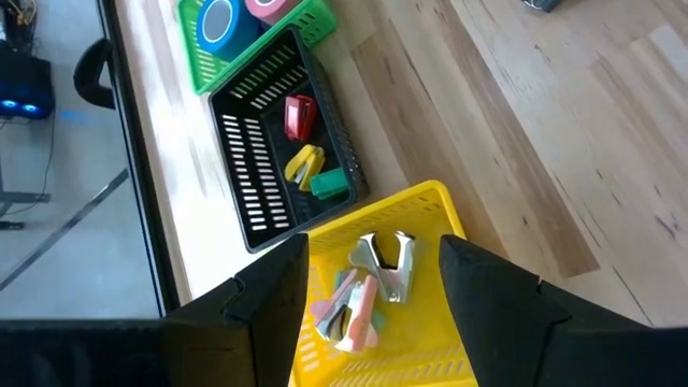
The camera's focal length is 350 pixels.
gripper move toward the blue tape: 118 mm to the left, 93 mm up, 250 mm forward
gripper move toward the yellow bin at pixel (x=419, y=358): 41 mm to the right, 133 mm down, 92 mm forward
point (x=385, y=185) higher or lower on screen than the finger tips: higher
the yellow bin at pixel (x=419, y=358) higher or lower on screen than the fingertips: lower
